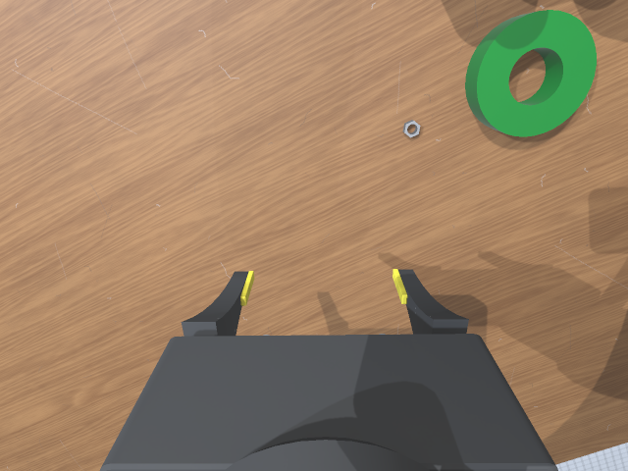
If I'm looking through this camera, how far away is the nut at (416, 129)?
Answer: 0.260 m
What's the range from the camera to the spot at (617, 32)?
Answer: 0.240 m
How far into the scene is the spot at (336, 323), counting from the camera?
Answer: 0.327 m
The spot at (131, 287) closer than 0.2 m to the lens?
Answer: no
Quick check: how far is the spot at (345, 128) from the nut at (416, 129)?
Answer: 0.047 m
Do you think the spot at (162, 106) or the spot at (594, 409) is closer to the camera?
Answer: the spot at (162, 106)
